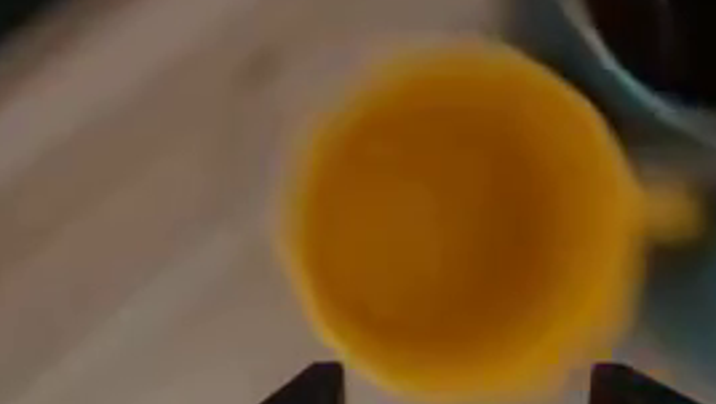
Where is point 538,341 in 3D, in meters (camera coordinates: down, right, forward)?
(0.036, 0.047, 0.223)

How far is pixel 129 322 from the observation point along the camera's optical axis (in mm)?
339

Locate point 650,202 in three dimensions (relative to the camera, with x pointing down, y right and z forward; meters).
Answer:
(0.000, 0.080, 0.232)

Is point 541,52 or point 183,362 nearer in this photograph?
point 541,52

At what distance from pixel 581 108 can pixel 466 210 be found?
93mm

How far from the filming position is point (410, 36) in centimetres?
35.0

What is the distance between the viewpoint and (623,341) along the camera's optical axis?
0.310m

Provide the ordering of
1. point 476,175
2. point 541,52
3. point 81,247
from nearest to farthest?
1. point 541,52
2. point 476,175
3. point 81,247

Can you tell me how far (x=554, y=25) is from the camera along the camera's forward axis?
20.4 centimetres

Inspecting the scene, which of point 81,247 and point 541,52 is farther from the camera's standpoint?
point 81,247

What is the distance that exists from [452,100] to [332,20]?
5.06 inches

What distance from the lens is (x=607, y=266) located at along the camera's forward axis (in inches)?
8.43

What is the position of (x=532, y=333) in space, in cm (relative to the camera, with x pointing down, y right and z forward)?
(3.5, 4.7, 22.9)

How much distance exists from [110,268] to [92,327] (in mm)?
24

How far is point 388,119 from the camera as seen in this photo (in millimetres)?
241

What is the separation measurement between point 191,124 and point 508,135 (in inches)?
5.75

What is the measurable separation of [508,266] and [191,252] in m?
0.133

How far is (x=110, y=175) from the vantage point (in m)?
0.341

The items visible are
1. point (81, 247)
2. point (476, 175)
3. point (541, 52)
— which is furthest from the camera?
point (81, 247)

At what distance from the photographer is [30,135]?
1.114 feet

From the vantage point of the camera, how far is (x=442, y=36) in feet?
1.153

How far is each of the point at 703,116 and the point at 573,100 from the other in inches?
1.20
